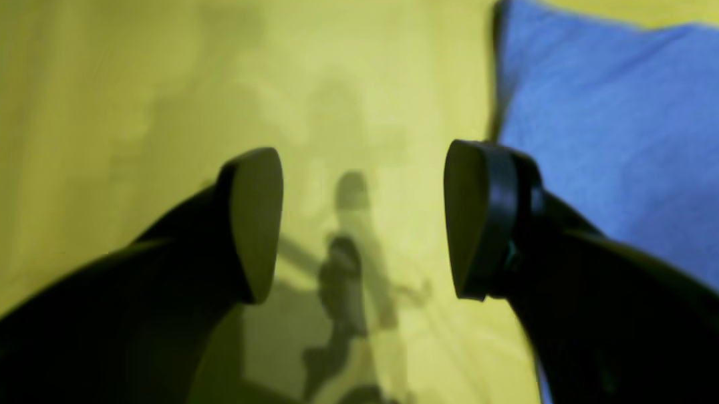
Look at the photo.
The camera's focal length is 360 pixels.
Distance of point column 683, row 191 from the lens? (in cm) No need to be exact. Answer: 26cm
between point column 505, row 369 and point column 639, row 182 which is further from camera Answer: point column 639, row 182
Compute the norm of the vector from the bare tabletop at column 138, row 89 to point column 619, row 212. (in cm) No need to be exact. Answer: 34cm
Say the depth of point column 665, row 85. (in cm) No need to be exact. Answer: 27cm
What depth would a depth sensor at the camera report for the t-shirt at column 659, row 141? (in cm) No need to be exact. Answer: 26cm
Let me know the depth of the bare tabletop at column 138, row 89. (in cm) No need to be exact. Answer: 25cm
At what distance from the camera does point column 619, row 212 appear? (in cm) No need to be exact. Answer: 25cm
